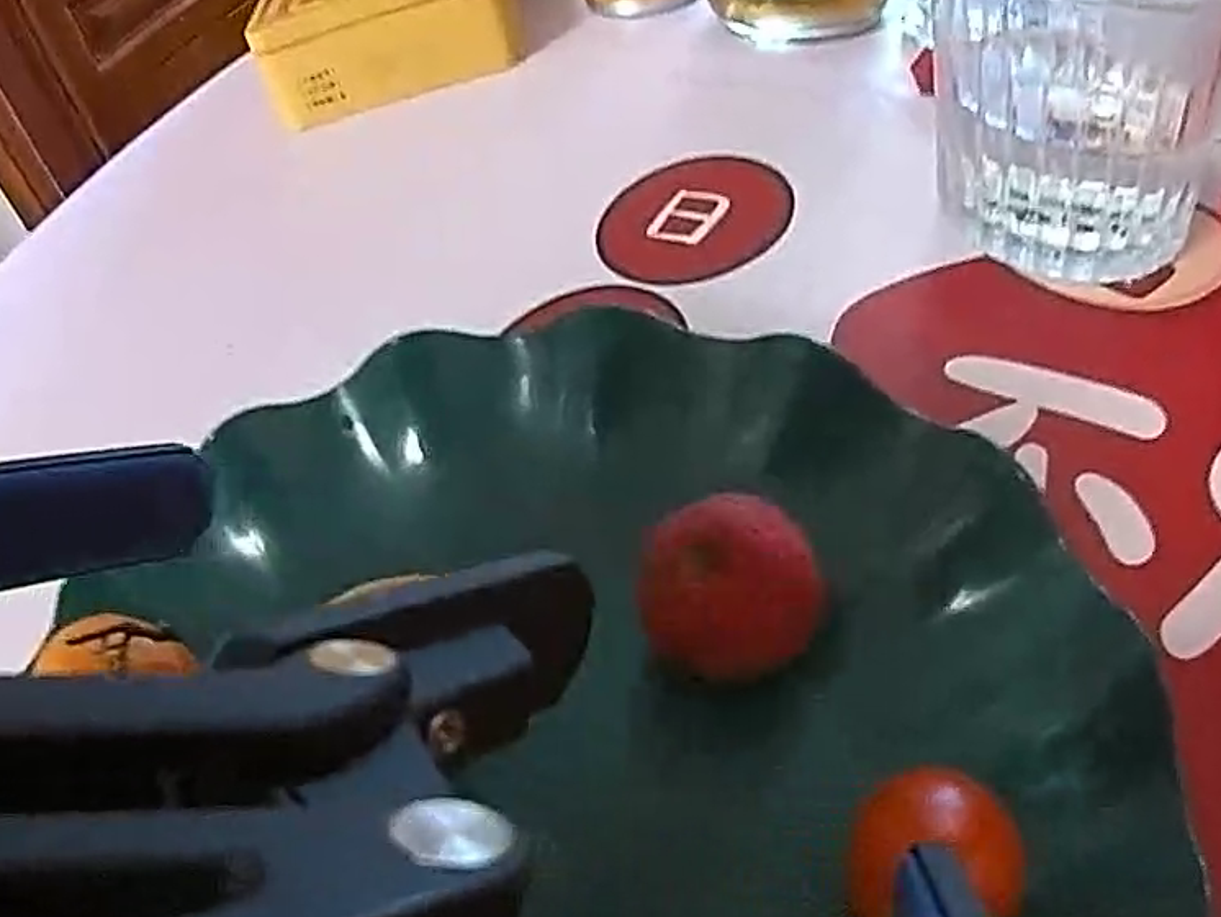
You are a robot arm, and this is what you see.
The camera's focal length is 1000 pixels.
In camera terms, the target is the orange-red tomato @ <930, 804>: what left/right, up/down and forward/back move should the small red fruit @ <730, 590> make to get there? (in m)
right: 0.030, down: 0.034, back: 0.025
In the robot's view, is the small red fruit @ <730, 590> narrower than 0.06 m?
Yes
